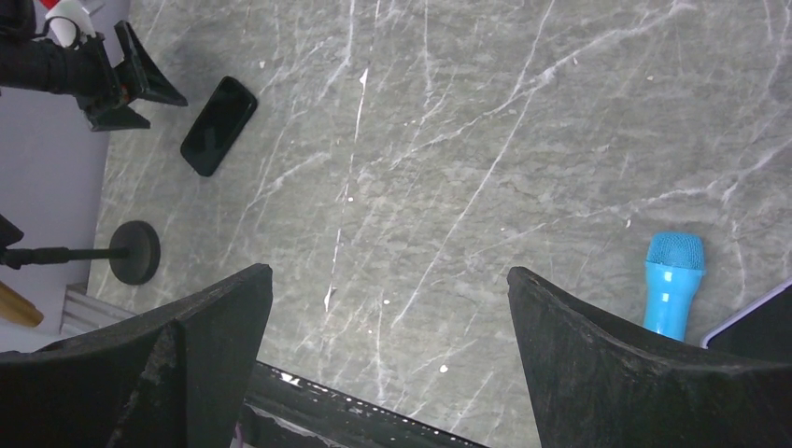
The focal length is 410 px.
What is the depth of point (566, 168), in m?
0.445
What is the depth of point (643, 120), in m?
0.419
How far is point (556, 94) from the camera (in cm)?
45.2
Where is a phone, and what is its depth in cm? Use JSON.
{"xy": [219, 125], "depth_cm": 62.0}
